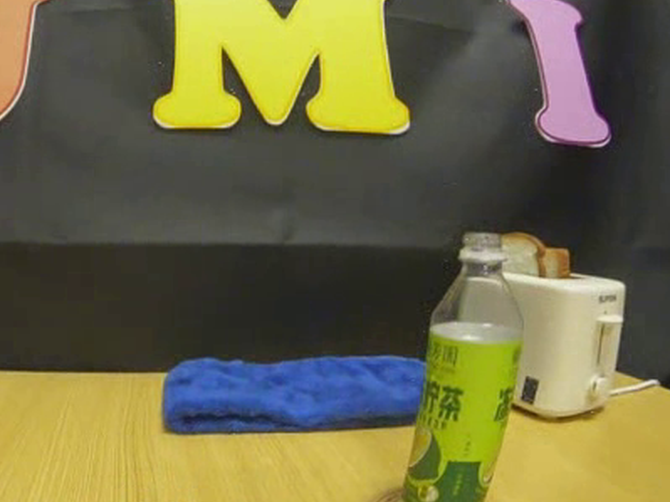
real distance point (52,94) to point (36,47) (mm): 86
camera depth of point (538,492) (mm): 357
camera-to-point (521,156) distance (mm): 734
point (36,47) distance from viewpoint (mm): 566
point (52,94) z-depth (mm): 567
viewer distance to point (31,113) (mm): 557
depth at point (143,79) (mm): 602
